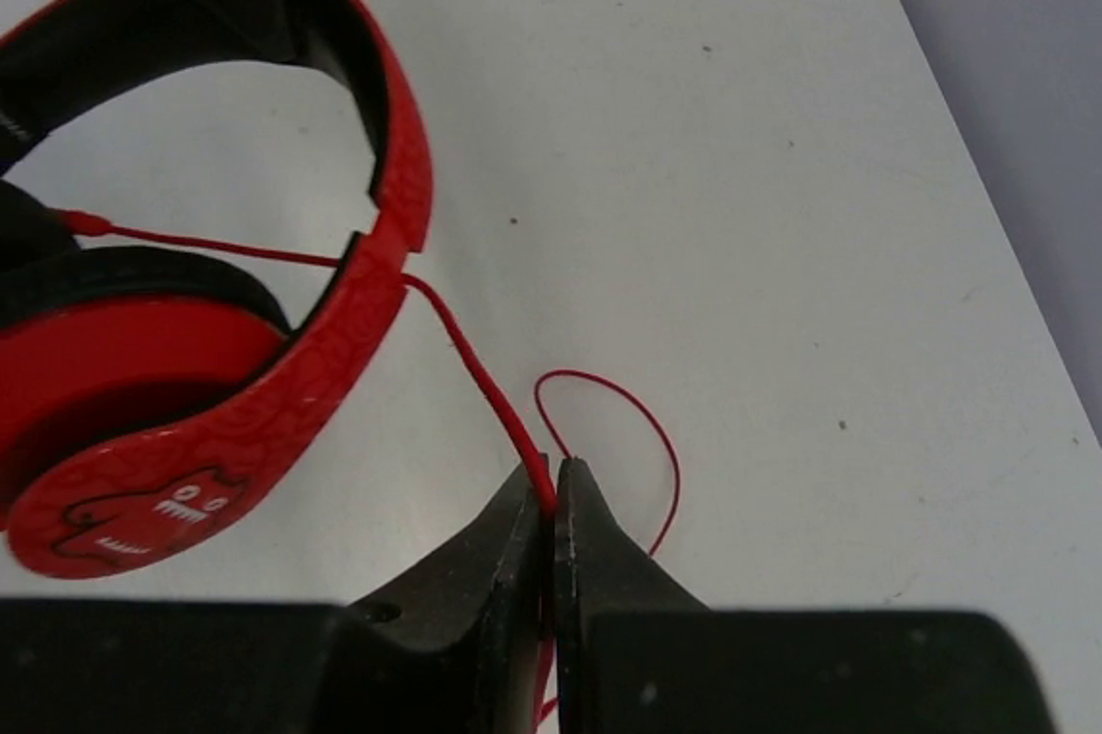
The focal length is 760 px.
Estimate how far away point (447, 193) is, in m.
0.447
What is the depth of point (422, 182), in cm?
20.3
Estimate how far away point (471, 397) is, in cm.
41.9
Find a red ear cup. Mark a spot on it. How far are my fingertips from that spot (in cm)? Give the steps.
Where the fingertips would meet: at (554, 477), depth ≈ 14.9 cm
Red ear cup: at (95, 343), depth ≈ 16.1 cm
Ahead = object depth − fingertip depth = 16.1 − 14.9 = 1.2 cm
Right of the fingertips ≈ -10.0 cm
Down from the fingertips ≈ -2.7 cm
Total distance = √(ahead² + right² + down²) = √(1.2² + (-10.0)² + (-2.7)²) = 10.4 cm
